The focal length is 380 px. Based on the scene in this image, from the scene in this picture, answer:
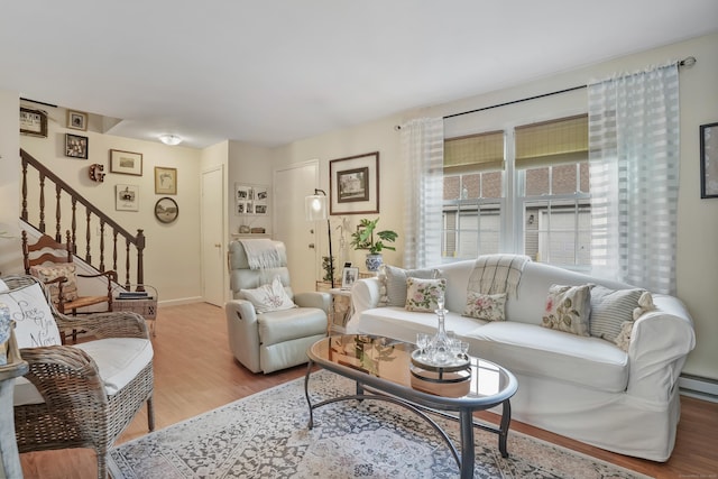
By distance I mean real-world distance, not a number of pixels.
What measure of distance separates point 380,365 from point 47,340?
1657mm

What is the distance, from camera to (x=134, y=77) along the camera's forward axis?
3.16 metres

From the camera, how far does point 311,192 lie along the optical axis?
5188mm

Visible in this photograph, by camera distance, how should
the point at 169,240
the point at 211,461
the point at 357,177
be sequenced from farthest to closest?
1. the point at 169,240
2. the point at 357,177
3. the point at 211,461

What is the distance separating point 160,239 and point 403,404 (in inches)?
189

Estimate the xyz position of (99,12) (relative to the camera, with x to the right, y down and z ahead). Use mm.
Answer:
(-1541, -1345, 2252)

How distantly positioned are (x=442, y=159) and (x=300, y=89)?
4.96ft

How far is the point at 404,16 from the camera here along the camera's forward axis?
2.29 meters

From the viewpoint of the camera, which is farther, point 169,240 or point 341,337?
point 169,240

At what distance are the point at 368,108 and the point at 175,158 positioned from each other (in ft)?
11.0

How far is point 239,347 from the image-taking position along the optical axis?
3.11m

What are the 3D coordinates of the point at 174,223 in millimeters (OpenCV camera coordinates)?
(-2778, -236, 5711)

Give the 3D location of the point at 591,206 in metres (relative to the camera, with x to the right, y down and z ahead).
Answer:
(1.77, -0.25, 2.88)

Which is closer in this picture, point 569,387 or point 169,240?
point 569,387

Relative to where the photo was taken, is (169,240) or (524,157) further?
(169,240)

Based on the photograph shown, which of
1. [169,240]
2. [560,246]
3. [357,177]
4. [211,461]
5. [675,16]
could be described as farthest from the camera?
[169,240]

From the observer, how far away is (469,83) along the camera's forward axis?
3.32 meters

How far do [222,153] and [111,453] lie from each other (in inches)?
167

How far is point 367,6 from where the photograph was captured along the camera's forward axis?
2180mm

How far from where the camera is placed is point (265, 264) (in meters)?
3.60

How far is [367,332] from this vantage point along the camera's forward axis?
10.3ft

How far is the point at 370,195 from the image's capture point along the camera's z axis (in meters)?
4.42

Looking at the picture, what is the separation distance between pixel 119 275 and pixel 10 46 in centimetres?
326
